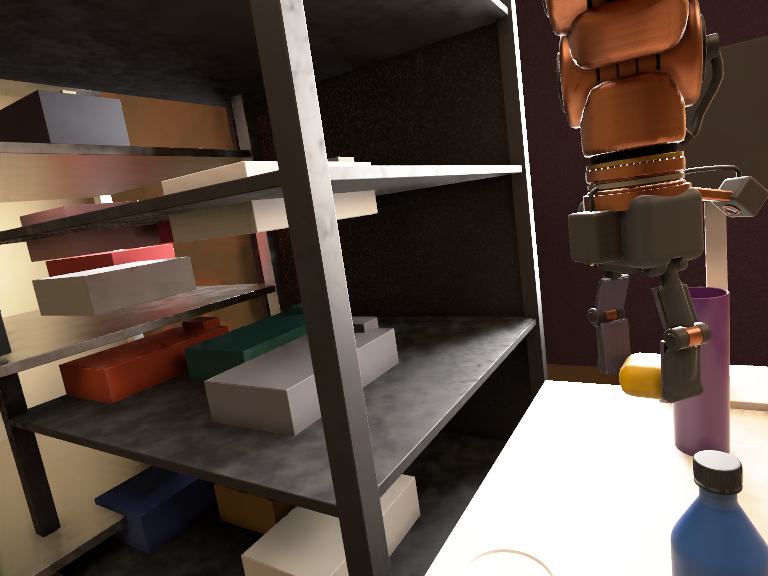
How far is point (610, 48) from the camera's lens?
294mm

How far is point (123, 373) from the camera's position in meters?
1.122

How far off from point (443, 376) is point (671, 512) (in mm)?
457

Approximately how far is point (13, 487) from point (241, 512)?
2.520 ft

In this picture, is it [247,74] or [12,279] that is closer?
[247,74]

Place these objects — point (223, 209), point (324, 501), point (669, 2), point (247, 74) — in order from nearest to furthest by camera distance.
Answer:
point (669, 2) < point (324, 501) < point (223, 209) < point (247, 74)

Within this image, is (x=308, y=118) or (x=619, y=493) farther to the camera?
(x=619, y=493)

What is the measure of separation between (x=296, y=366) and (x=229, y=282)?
8.040 ft

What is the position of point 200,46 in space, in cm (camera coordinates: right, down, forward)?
(-42.1, -55.4, 109.8)

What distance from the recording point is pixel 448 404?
0.839 meters

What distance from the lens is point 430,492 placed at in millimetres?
1248

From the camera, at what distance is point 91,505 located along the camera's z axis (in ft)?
4.117

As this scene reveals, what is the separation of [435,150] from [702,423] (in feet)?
3.121

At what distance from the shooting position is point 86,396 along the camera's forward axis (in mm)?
1154

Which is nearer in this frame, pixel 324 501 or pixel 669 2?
pixel 669 2

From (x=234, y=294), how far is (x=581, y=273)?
4.778 ft

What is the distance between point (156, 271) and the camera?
4.308 feet

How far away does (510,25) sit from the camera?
117.6cm

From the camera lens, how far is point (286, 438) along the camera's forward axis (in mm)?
797

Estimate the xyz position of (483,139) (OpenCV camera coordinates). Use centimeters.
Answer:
(26.8, -40.0, 129.0)

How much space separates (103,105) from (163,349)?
90.7cm

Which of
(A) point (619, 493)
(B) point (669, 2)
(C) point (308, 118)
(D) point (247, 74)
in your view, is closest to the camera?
(B) point (669, 2)

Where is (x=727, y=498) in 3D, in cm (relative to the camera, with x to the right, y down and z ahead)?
(23.1, 14.2, 32.2)
